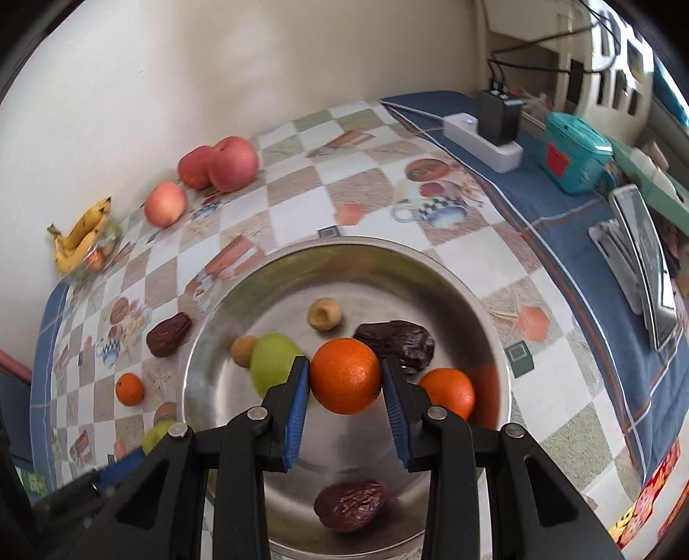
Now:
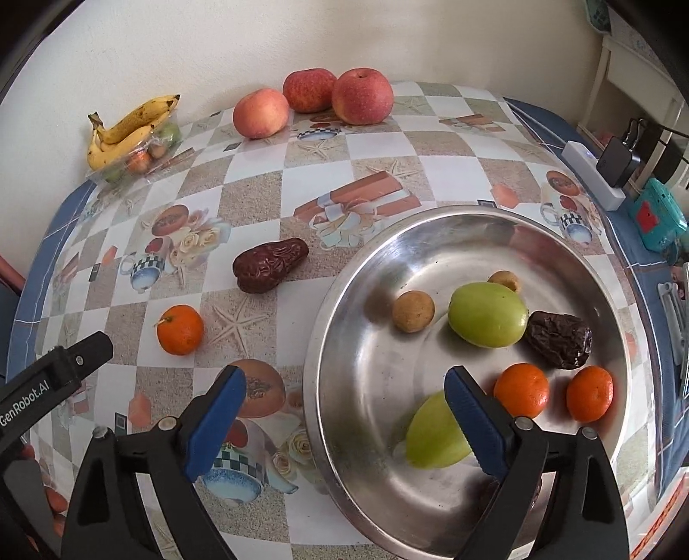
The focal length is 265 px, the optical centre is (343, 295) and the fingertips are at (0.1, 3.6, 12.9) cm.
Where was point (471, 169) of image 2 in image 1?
[317, 200]
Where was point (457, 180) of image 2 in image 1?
[301, 218]
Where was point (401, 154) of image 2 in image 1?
[257, 211]
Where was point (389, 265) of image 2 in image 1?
[230, 320]
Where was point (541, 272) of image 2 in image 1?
[382, 283]
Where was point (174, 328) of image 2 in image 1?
[123, 389]
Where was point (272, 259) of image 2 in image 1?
[165, 332]
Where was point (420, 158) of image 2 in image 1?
[271, 209]
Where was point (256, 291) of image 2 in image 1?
[163, 356]
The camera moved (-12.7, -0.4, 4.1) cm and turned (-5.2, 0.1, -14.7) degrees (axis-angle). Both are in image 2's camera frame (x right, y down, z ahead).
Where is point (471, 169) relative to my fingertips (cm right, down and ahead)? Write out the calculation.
In image 1: (317, 200)
Lens distortion: too large to triangulate
Estimated depth ≈ 21.9 cm
Right of the camera ≈ 12.8 cm
Down from the camera ≈ -12.6 cm
Offset = (right, down, depth) - fingertips = (12.8, -12.6, 21.9) - (0.1, 3.6, 12.9) = (12.7, -16.2, 9.0) cm
Between the fingers? no
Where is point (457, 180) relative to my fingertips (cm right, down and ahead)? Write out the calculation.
In image 1: (301, 218)
Lens distortion: too large to triangulate
Estimated depth ≈ 21.4 cm
Right of the camera ≈ 10.7 cm
Down from the camera ≈ -10.8 cm
Offset = (right, down, depth) - fingertips = (10.7, -10.8, 21.4) - (0.1, 3.6, 12.9) = (10.6, -14.4, 8.5) cm
Between the fingers? no
